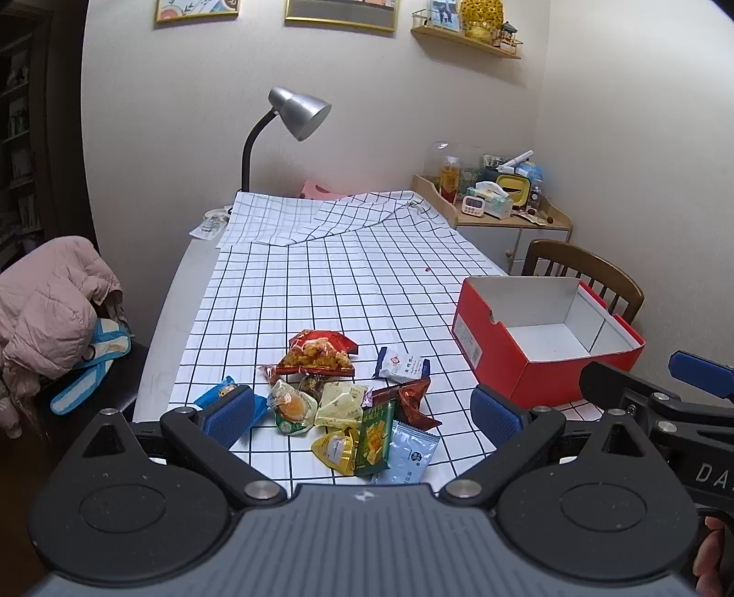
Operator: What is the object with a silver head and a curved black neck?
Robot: It is a desk lamp.
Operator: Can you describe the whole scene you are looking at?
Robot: I see an indoor room with a long table covered by a white cloth with a dark grid pattern. A group of colorful snack-like packets lies in the middle, with an open container to their right and my two gripper arms in the foreground. Pale walls with framed pictures and a small shelf are in the background.
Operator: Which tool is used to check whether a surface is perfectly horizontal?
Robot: A spirit level
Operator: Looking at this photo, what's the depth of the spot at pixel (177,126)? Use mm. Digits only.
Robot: 917
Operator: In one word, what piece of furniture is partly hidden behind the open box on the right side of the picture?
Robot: Chair
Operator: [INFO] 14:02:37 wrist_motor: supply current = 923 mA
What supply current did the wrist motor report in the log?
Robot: 923 mA
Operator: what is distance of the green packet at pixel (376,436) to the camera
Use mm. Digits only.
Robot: 354
